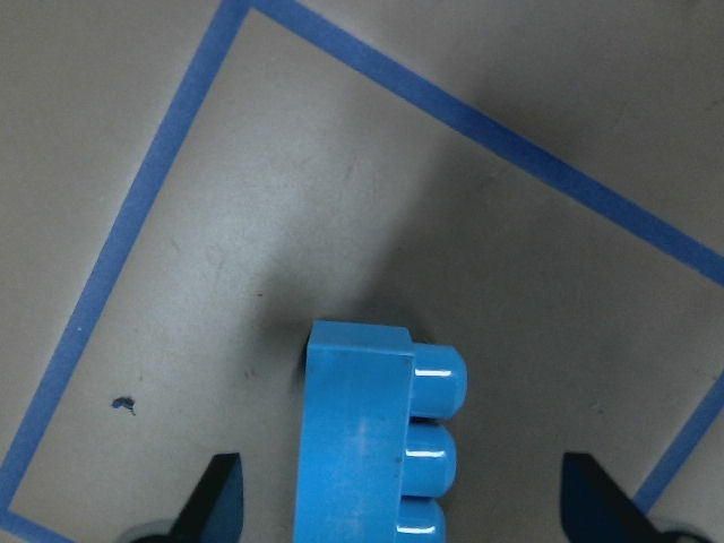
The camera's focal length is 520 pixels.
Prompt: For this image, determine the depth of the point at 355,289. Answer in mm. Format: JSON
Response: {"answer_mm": 203}

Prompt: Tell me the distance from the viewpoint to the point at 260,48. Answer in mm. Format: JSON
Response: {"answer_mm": 186}

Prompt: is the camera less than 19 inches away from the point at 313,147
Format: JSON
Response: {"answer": true}

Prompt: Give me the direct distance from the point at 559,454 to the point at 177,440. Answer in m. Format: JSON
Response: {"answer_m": 0.156}

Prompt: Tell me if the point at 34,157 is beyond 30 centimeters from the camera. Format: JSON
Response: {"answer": false}

